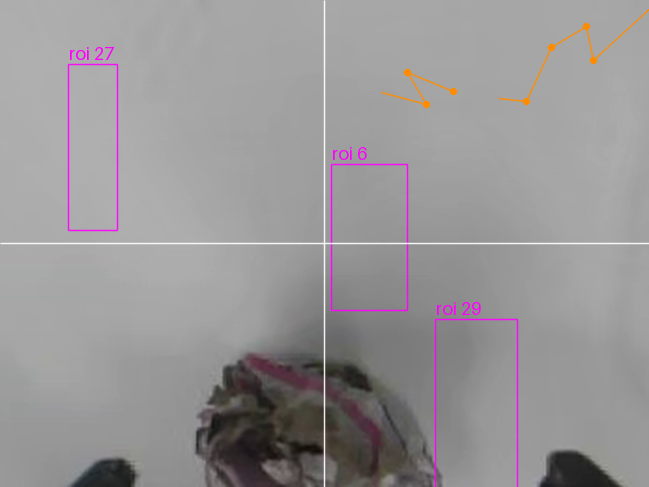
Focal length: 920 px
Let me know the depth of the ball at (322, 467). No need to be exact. approximately 154mm
